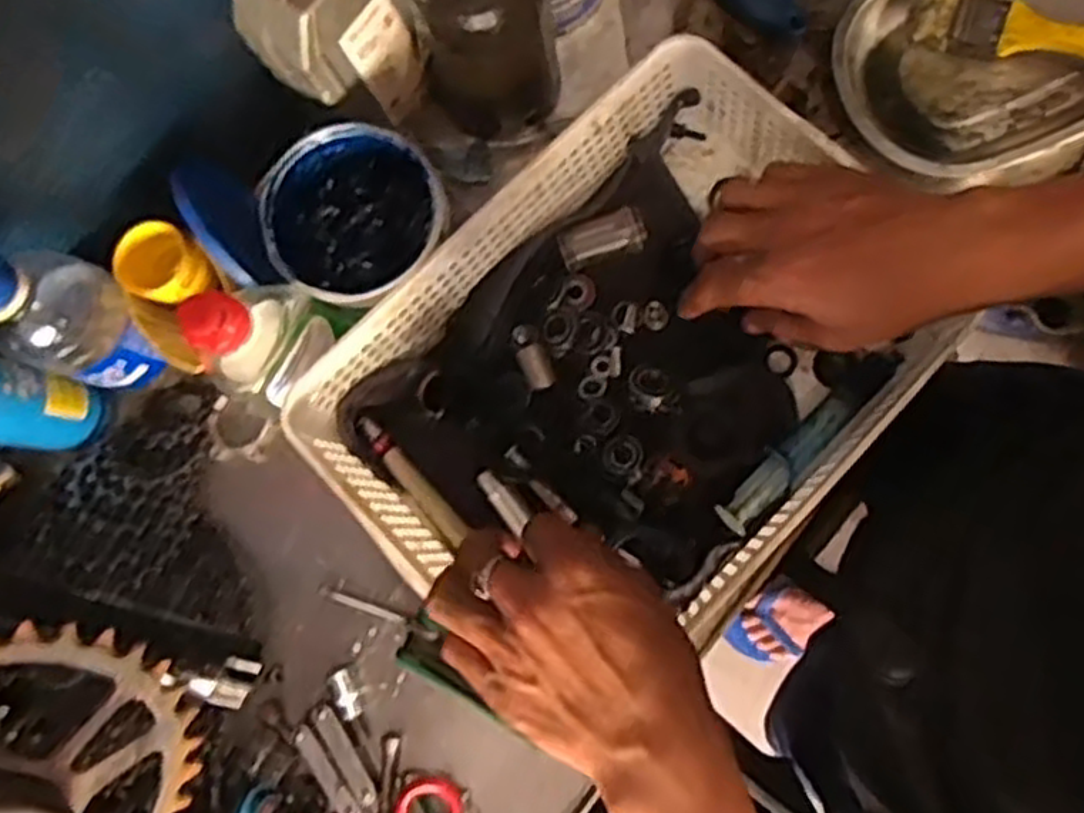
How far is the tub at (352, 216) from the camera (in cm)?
55.5
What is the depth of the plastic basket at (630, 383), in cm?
53.5
